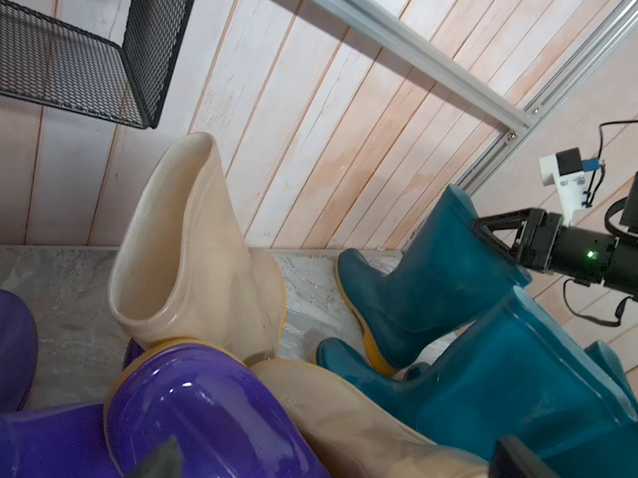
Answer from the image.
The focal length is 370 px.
1. Verify: the point at (349, 457) has smaller depth from the camera than the point at (160, 398). (yes/no)
no
2. Verify: the purple boot near (227, 449) has smaller depth from the camera than the point at (185, 192). (yes/no)
yes
3. Verify: the point at (335, 75) has smaller depth from the camera than the point at (565, 78). (yes/no)
yes
4. What depth would a depth sensor at the camera report for the point at (573, 14), in cm? Tell me briefly.
Close to 60.7cm.
